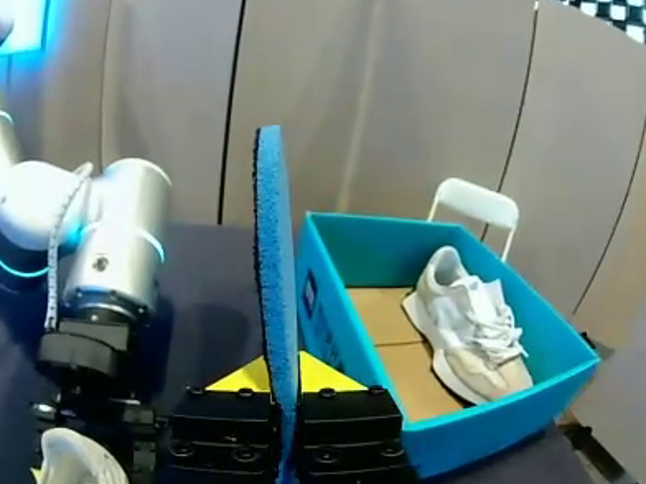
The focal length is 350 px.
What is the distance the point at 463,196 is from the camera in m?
1.57

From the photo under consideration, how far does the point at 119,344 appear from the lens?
0.776 feet

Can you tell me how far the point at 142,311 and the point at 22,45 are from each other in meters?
1.85

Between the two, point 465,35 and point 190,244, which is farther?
point 465,35

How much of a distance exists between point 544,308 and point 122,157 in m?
1.82

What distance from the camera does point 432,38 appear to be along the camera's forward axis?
1.40m

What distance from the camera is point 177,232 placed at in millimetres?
676

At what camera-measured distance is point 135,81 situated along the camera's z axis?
134.5cm

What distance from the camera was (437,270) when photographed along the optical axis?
52.9 centimetres

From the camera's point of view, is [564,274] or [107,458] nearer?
[107,458]

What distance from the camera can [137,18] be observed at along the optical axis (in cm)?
120.4

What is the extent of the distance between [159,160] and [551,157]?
200.9 cm

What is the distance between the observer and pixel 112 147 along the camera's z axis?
1529mm

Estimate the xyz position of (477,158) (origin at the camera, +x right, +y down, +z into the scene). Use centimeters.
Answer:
(81.1, -42.1, 165.1)

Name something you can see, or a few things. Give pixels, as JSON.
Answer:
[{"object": "insole", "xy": [271, 251]}]

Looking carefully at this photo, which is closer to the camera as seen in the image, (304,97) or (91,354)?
(91,354)

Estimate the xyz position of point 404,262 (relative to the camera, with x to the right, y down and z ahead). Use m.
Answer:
(0.147, 0.037, 0.613)

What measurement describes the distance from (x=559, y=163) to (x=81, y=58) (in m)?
2.58
